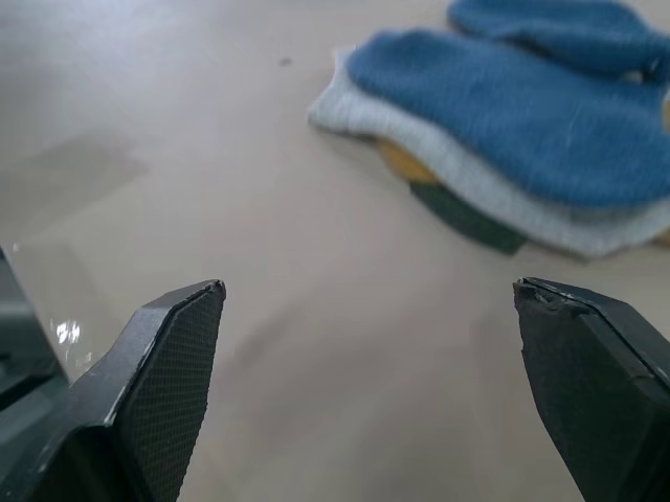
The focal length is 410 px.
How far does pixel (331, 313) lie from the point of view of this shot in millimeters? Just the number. 141
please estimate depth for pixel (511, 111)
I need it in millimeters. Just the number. 166
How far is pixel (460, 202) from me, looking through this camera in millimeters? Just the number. 163
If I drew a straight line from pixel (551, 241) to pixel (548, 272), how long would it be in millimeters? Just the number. 12
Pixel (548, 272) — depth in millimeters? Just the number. 150
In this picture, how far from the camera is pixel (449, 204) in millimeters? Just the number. 166
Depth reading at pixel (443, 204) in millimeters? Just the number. 168
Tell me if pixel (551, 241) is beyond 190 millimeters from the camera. no
